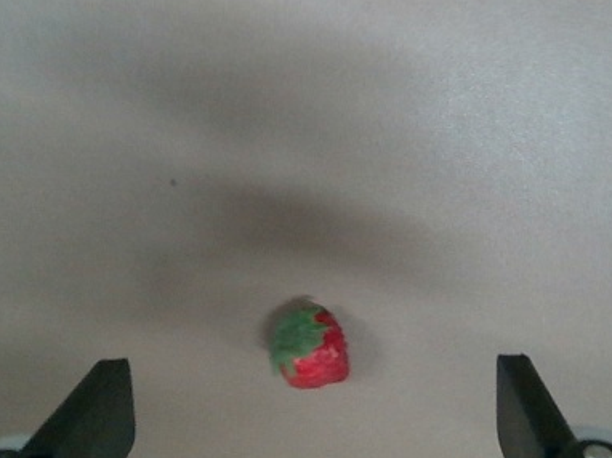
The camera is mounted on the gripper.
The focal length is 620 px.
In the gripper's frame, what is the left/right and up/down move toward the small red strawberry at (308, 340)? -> 0.3 inches to the left / 1.2 inches down
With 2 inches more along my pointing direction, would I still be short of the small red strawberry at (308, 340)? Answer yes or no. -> yes
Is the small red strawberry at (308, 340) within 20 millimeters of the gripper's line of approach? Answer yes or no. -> no
